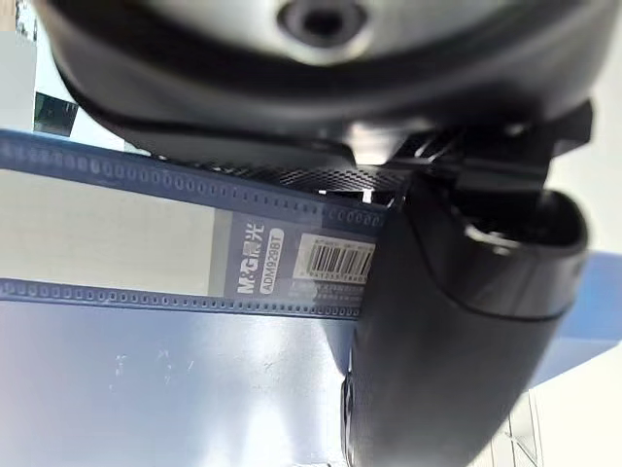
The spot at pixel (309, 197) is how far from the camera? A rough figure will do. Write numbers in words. Seven centimetres
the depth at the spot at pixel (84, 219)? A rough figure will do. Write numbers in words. Six centimetres
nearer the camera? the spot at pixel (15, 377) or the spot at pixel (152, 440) The spot at pixel (15, 377)
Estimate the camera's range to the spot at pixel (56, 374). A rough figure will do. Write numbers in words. Eight centimetres
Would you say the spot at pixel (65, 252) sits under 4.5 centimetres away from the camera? No
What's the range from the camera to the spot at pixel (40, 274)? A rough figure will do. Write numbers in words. Seven centimetres
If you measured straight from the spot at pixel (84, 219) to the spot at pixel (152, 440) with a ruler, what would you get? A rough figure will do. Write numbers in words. Nine centimetres
